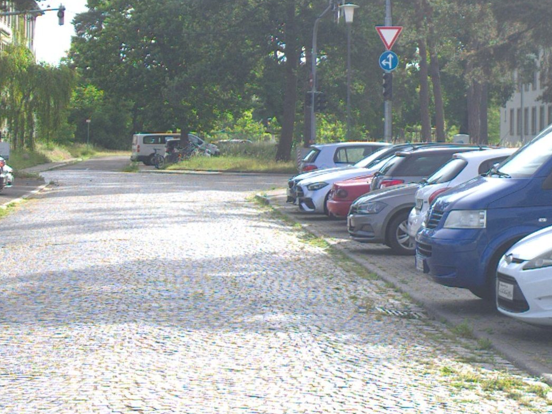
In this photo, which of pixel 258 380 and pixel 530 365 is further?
pixel 530 365

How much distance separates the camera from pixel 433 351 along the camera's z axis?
45.9ft

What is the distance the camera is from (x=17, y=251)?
2391cm

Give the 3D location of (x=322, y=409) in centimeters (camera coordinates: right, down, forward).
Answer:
(26, 115, 1037)

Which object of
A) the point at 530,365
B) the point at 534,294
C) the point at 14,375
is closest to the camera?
the point at 14,375

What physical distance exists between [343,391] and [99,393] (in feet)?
5.11

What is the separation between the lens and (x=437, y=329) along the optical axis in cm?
1591

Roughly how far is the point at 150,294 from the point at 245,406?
7.19m

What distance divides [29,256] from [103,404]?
12.7 metres

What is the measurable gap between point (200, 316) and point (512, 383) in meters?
4.31

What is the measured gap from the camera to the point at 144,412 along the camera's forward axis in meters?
10.0

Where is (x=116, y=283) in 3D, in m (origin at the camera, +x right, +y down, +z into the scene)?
(-1.65, 0.79, 18.58)

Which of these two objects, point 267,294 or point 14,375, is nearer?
point 14,375

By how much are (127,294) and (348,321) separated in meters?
2.58

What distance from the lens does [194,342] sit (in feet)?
44.8

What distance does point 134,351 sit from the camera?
13.0m

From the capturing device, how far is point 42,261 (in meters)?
21.9

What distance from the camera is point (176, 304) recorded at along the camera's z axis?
1656 centimetres

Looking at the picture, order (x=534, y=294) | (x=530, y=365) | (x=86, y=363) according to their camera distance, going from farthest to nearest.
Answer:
(x=534, y=294), (x=530, y=365), (x=86, y=363)

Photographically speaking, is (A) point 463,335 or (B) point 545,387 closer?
(B) point 545,387

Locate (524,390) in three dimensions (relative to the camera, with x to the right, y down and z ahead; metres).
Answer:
(1.63, 1.19, 11.90)

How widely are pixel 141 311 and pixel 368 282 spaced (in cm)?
511

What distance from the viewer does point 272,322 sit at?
15.5 metres
